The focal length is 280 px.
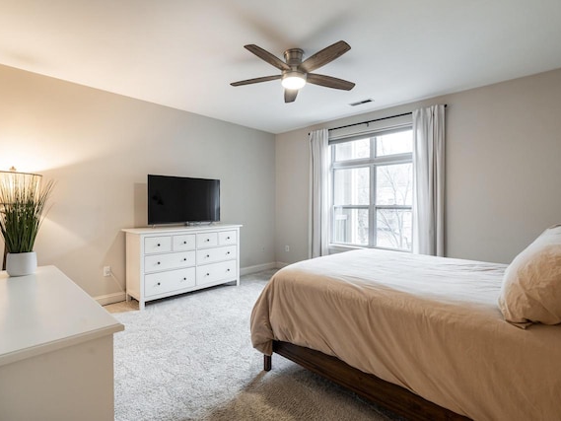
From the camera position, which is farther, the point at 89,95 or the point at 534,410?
the point at 89,95

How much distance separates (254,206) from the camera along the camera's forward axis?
5179 millimetres

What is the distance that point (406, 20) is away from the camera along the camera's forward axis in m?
2.16

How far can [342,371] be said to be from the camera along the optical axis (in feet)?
5.66

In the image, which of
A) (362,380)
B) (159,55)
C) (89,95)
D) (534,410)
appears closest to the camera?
(534,410)

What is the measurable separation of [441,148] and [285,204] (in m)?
2.72

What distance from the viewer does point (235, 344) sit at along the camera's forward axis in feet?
8.20

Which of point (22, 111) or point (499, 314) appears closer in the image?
point (499, 314)

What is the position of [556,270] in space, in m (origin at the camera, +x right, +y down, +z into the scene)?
(1.12, 0.25, 1.18)

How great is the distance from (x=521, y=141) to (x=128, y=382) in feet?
14.3

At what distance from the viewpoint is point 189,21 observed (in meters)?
2.11

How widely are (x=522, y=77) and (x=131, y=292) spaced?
511 cm

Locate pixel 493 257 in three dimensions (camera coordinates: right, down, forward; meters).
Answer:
(2.47, 0.55, 3.34)

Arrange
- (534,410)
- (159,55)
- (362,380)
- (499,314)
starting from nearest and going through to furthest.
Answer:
(534,410) → (499,314) → (362,380) → (159,55)

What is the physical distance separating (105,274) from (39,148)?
1586 mm

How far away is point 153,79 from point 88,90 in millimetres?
872

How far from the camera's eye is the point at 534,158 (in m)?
3.09

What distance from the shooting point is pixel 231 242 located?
418 cm

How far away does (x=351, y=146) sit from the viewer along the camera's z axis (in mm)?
4632

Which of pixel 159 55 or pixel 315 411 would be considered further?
pixel 159 55

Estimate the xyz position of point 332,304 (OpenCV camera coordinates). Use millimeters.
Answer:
(318, 576, 1738)

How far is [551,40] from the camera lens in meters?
2.46

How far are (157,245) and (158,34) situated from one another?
2214 mm
